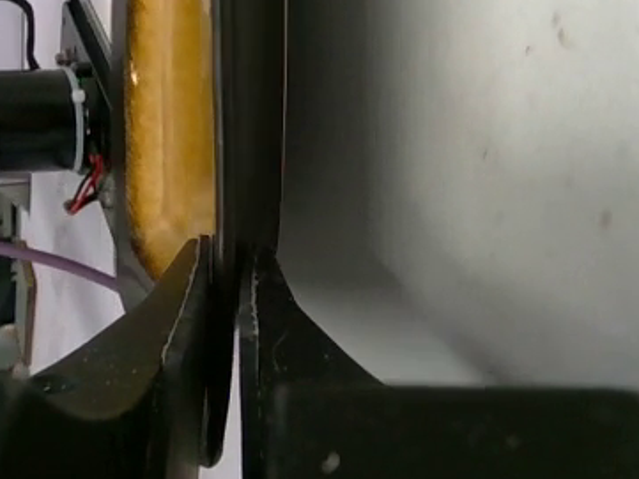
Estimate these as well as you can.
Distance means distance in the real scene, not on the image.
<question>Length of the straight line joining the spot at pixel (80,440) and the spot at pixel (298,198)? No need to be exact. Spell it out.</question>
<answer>sixteen centimetres</answer>
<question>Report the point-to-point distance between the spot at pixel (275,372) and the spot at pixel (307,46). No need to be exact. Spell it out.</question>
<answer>thirteen centimetres</answer>
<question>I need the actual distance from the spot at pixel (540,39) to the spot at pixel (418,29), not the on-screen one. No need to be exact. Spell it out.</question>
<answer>four centimetres</answer>
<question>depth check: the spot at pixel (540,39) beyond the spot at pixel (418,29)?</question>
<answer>nope</answer>
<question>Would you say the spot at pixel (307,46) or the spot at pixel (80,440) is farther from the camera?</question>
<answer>the spot at pixel (307,46)</answer>
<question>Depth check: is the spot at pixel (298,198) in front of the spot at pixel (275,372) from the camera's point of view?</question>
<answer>nope</answer>
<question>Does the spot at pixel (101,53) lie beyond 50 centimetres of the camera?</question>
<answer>nope</answer>
